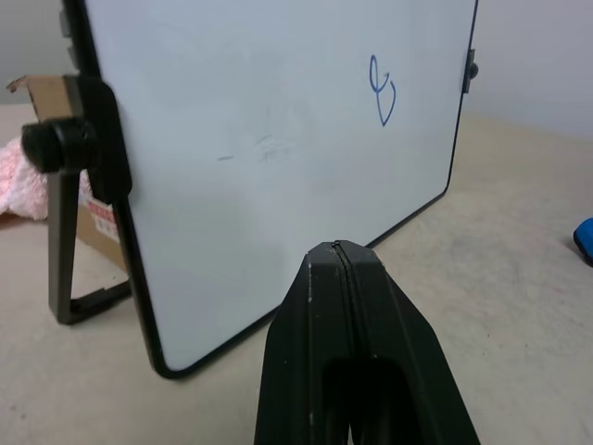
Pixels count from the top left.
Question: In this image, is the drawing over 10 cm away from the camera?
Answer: yes

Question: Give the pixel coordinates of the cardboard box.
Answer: 32,92

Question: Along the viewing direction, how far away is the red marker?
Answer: I can't answer that: there isn't a red marker in the photo.

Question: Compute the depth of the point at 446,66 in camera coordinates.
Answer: 25.3 cm from the camera.

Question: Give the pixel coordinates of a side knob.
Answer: 60,148

